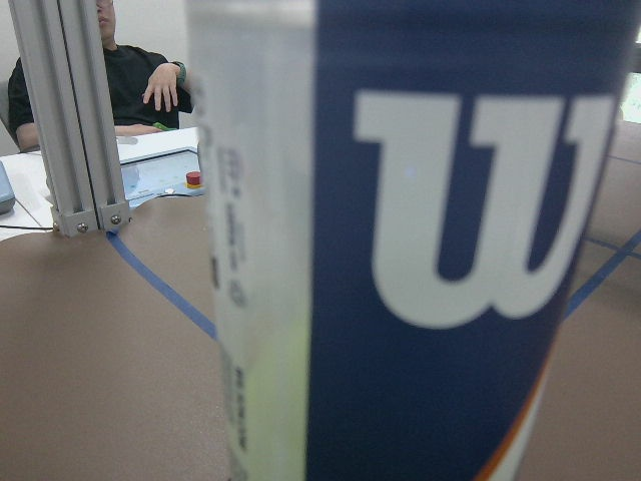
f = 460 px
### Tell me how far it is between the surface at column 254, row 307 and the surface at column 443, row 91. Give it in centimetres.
7.2 centimetres

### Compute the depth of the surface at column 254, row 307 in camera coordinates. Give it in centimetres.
12.6 centimetres

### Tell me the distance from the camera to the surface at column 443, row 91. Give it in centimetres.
10.1 centimetres

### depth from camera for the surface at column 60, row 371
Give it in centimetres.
30.1 centimetres

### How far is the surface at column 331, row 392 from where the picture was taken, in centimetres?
12.1 centimetres

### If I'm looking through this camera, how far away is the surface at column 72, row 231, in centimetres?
45.3 centimetres

